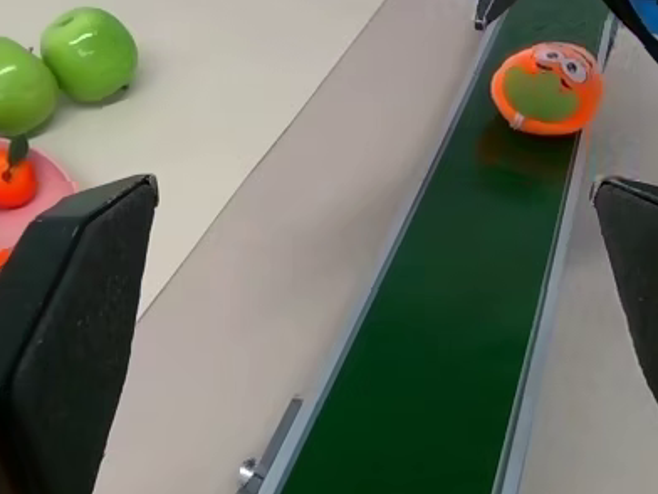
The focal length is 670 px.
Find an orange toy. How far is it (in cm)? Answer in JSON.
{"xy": [546, 88], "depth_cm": 40.3}
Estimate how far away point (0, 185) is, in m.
0.42
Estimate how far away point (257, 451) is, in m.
0.33
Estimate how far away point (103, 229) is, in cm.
7.9
